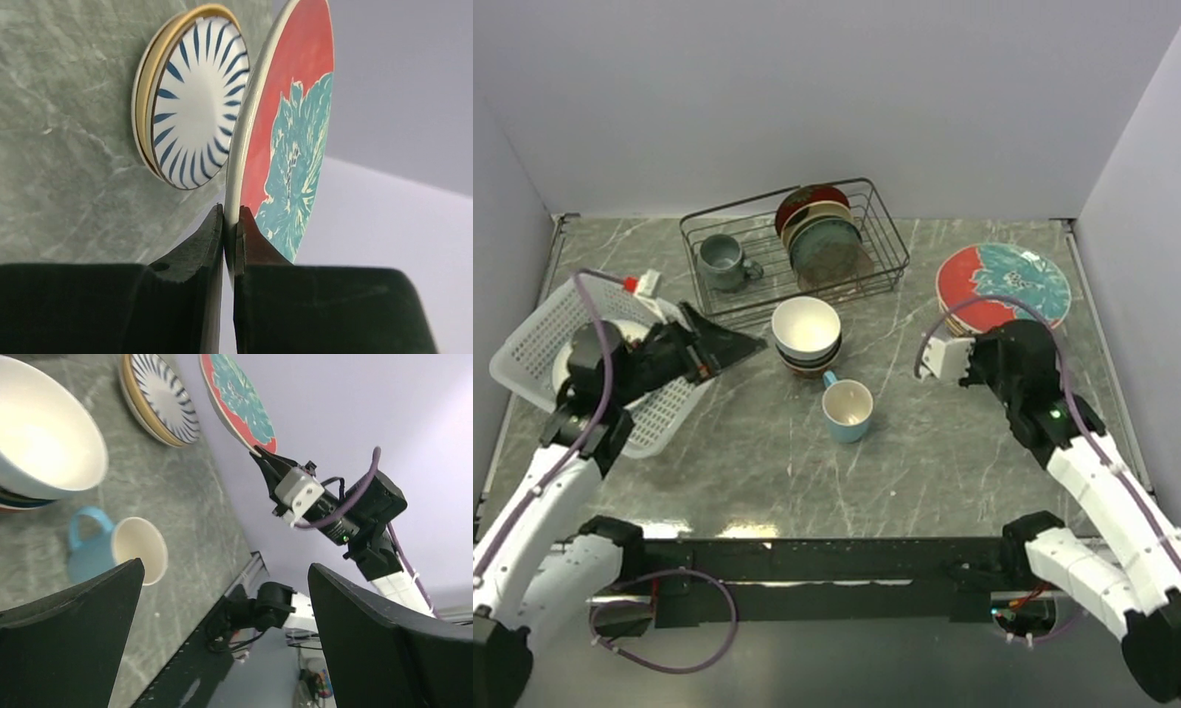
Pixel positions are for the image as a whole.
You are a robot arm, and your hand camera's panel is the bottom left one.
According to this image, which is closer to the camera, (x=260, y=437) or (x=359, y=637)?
(x=359, y=637)

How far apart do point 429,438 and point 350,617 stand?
2.441 feet

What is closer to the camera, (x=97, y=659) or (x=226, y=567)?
(x=97, y=659)

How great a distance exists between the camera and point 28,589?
31.4 cm

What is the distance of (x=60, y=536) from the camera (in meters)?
0.361

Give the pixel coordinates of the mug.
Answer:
(118,549)

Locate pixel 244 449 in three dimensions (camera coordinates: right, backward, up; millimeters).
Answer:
(25, -816, 236)

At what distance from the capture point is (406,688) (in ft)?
0.212

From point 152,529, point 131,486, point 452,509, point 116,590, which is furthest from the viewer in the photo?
point 452,509

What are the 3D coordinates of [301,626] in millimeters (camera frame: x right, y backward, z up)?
(133, -576, -187)

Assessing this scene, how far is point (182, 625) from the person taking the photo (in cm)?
51.6

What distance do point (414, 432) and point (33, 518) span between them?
0.765 m

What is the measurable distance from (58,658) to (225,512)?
708mm

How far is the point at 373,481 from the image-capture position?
389 millimetres

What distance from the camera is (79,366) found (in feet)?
1.516

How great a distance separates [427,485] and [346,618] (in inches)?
29.50

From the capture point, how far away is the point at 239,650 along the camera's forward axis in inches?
25.39

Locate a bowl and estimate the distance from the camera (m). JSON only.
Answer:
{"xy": [44, 435], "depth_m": 0.266}

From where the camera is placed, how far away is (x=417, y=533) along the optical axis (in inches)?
28.95
